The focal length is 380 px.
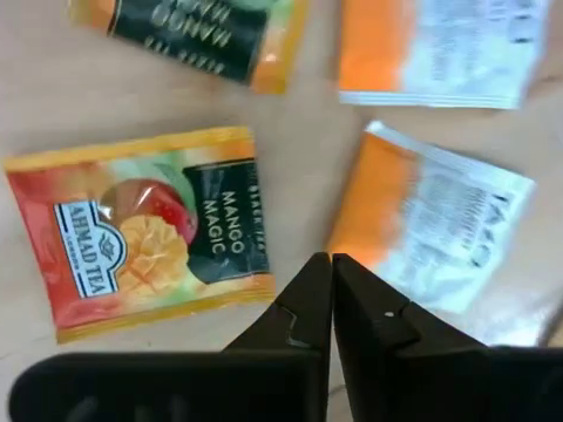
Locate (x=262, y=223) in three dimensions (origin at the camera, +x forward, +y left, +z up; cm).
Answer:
(13.6, 0.7, -0.4)

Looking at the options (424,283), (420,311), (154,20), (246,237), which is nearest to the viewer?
(420,311)

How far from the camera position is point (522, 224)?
0.549ft

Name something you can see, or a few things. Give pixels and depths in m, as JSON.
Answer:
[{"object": "red-and-yellow mango sachet", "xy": [146, 229], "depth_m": 0.129}, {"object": "dark green sachet", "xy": [199, 36], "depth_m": 0.118}]

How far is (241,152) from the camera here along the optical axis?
12.9 cm

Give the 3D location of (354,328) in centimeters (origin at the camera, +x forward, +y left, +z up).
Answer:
(7.8, -1.5, -2.4)

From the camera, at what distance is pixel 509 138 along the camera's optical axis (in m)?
0.15

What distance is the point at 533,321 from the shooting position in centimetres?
18.5

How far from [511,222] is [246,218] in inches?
4.62

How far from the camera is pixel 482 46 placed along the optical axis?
0.439 ft

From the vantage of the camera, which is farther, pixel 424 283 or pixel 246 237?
pixel 424 283

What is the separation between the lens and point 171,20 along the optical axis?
11.6 centimetres

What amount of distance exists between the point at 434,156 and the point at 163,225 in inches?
4.11

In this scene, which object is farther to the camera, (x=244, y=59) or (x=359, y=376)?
(x=244, y=59)

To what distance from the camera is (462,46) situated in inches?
5.21

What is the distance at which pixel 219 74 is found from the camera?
0.12 meters

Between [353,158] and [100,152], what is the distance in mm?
86

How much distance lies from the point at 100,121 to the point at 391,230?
0.355 feet
